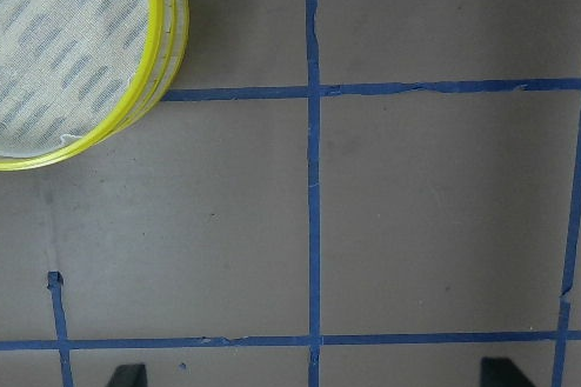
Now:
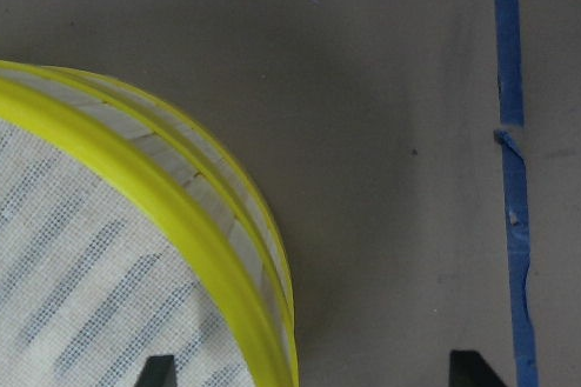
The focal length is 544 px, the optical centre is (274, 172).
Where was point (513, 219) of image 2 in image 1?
out of view
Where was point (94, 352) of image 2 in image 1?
out of view
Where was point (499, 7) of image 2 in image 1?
out of view
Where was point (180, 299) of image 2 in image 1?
out of view
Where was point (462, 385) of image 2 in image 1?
on the gripper
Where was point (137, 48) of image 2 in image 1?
out of view
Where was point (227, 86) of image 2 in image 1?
out of view
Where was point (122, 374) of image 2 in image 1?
out of view
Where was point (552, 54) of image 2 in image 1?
out of view
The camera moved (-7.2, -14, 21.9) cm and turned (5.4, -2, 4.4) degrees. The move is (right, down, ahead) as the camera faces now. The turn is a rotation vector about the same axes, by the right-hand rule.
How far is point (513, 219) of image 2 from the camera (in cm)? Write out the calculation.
Match in image 1: out of view, so can't triangulate
Depth ≈ 24.2 cm
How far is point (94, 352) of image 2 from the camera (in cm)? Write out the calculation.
Match in image 1: out of view, so can't triangulate
Depth ≈ 16.2 cm
